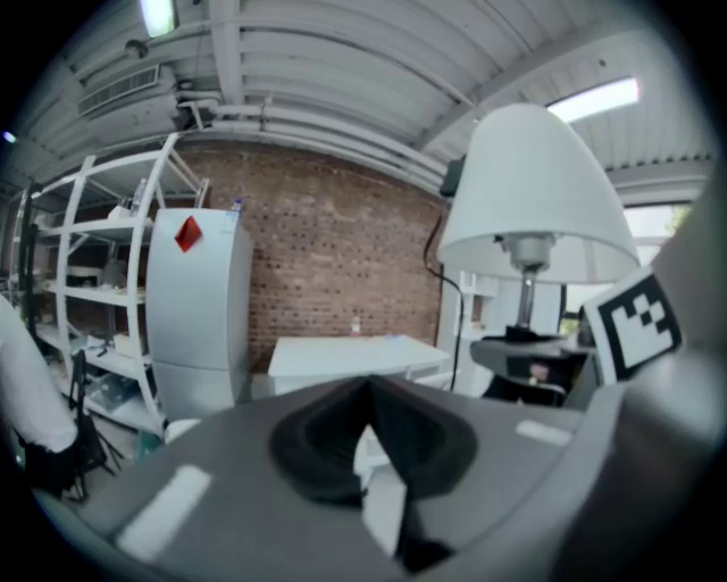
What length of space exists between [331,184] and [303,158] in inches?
15.48

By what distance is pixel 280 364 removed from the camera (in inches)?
33.01

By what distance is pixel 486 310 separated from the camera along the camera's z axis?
2.375 m

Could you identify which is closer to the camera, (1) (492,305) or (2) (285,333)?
(2) (285,333)

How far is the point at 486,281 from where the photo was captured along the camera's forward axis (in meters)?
2.152

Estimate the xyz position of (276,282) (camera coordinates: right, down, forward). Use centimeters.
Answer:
(-74.8, -6.5, 135.0)

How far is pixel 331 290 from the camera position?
154.2 cm

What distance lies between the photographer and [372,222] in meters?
1.690

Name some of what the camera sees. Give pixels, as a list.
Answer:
- lamp shade (534, 188)

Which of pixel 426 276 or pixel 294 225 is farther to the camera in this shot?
pixel 426 276

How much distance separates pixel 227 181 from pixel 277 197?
1.659 feet

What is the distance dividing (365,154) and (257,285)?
1.610 m

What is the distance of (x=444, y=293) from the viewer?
200.8cm

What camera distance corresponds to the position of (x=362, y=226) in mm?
1652

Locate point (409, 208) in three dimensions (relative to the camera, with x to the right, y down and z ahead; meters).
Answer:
(0.525, -0.968, 1.881)

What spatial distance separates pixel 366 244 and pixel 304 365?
1228mm

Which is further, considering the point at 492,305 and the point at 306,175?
the point at 492,305

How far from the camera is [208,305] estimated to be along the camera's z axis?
2.232ft
